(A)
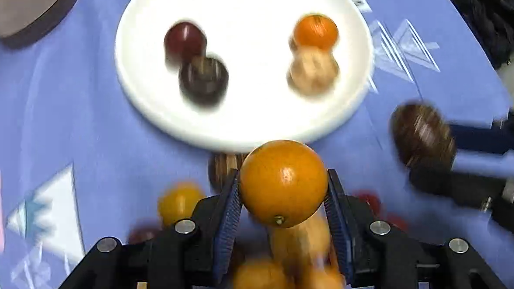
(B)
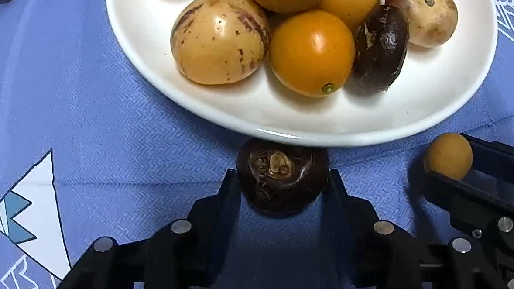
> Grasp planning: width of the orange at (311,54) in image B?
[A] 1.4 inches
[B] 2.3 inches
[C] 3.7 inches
A
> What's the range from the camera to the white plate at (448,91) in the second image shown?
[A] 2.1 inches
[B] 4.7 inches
B
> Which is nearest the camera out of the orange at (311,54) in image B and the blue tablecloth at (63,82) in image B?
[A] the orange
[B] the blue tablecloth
A
